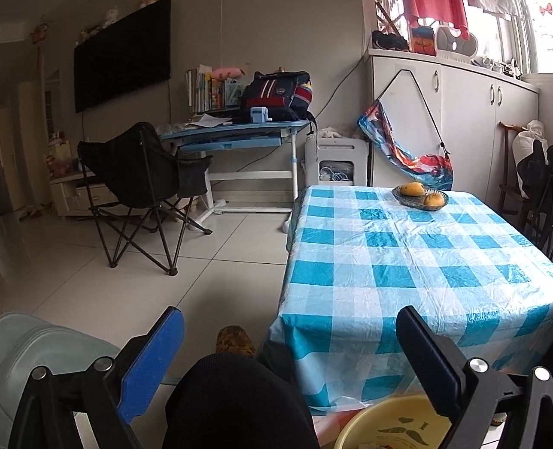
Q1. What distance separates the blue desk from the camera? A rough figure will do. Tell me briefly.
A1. 136 cm from the camera.

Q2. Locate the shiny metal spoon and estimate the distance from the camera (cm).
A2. I can't see the shiny metal spoon here.

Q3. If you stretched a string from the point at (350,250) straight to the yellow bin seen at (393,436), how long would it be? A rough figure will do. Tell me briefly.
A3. approx 39 cm

